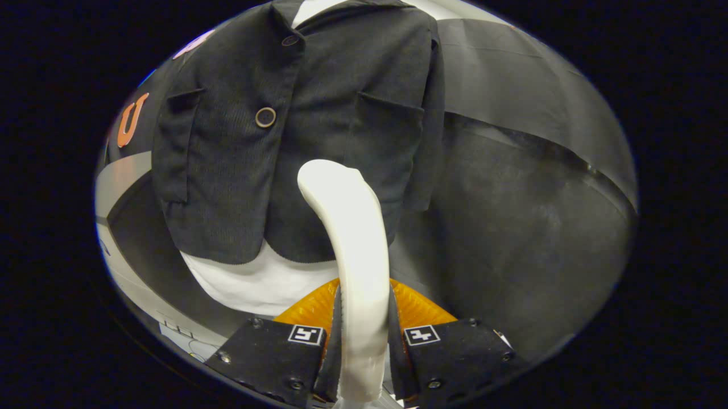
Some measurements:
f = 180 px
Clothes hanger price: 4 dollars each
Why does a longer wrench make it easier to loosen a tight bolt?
A longer handle gives more leverage, so the same push produces more turning force.
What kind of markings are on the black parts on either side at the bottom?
Black-and-white square marker patterns
Where along the depth axis is the dark corduroy jacket at [296, 130], counting from the camera in centimeters?
13.0 cm
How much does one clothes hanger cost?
4 dollars
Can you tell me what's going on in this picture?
A gripper is holding a white curved object in front of a dark buttoned jacket with something white beneath it, seen through a wide-angle lens.
